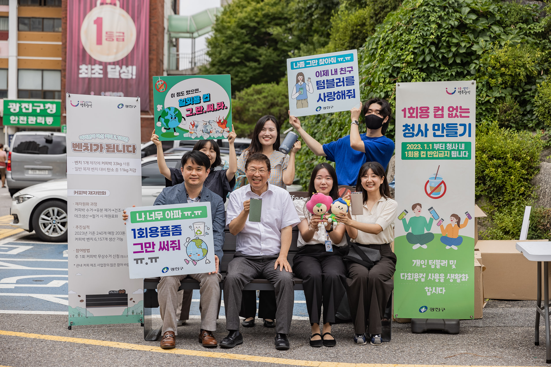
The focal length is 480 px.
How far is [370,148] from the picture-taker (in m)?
4.37

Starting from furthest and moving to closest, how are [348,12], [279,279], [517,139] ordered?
[348,12]
[517,139]
[279,279]

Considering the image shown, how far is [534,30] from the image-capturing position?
7.54 meters

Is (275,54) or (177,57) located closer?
(275,54)

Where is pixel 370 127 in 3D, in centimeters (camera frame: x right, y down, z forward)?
(87, -52, 438)

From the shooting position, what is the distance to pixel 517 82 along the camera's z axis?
288 inches

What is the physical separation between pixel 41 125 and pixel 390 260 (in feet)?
90.9

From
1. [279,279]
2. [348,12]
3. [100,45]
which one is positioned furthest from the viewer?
[100,45]

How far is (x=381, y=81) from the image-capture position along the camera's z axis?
7.86 meters

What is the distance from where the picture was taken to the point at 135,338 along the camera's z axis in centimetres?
394

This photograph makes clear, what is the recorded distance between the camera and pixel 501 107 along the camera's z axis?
7.29 metres

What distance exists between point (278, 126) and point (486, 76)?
4.45 meters

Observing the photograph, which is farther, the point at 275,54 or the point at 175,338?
the point at 275,54

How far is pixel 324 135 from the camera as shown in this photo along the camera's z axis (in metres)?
9.49

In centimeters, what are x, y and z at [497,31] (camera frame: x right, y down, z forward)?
(348, -238, 747)

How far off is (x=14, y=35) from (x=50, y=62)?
2.58 m

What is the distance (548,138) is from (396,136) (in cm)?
398

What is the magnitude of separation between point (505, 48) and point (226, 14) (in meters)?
27.3

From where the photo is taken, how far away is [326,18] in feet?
53.4

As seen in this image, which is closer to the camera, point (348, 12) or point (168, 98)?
point (168, 98)

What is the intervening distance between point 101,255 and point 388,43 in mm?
6081

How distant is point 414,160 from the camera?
4.11m

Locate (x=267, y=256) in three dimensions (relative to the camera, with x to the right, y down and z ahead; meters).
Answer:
(-0.07, 0.62, 4.07)
